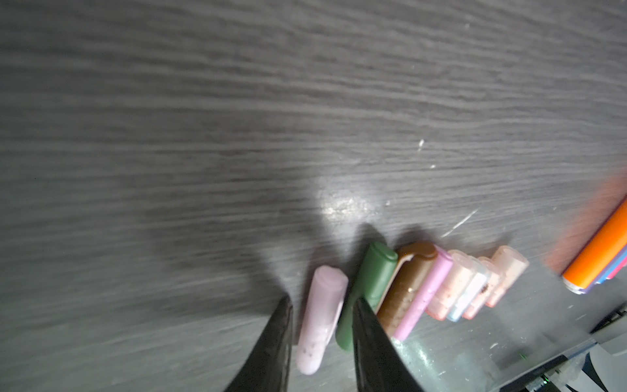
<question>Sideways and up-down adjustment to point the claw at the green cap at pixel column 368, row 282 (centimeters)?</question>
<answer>right by 2.1; up by 1.3</answer>
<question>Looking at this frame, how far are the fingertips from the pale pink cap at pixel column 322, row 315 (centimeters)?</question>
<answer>0.3</answer>
